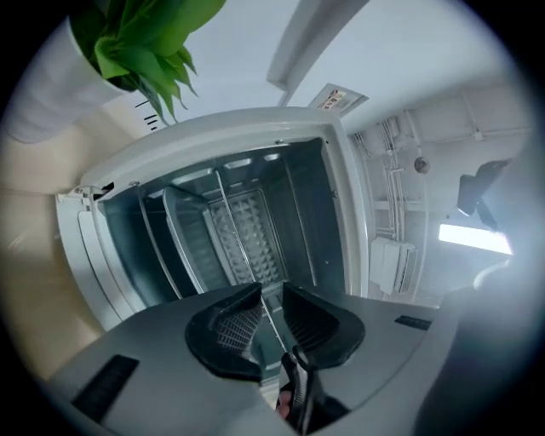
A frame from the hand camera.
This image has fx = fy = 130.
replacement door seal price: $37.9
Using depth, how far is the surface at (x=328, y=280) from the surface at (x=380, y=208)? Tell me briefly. The distance is about 247.4 centimeters.
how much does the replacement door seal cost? the replacement door seal costs $37.9.
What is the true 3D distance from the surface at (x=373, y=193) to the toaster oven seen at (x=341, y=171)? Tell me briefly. Around 248.1 centimeters.
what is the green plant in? in a white pot
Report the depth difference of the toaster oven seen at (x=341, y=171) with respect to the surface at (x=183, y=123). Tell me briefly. 4.3 centimeters more distance.
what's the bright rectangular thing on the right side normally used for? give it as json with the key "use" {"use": "lighting the room"}
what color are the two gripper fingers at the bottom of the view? the gripper fingers are black.
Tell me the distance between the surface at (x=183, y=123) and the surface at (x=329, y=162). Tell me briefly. It comes to 12.7 centimeters.
